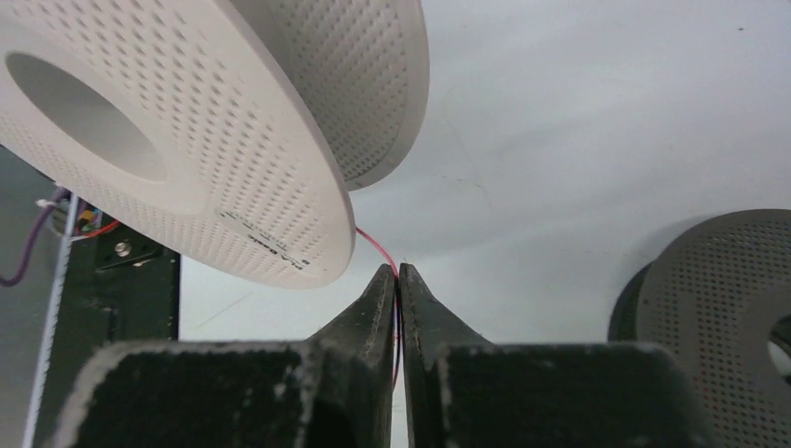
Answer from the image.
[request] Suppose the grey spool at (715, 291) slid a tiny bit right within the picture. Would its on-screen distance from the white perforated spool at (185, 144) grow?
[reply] yes
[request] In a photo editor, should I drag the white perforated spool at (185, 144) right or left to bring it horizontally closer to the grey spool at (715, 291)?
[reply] right
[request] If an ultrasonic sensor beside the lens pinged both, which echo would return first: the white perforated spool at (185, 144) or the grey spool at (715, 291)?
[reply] the white perforated spool
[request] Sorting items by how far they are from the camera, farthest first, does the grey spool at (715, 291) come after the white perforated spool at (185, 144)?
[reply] no
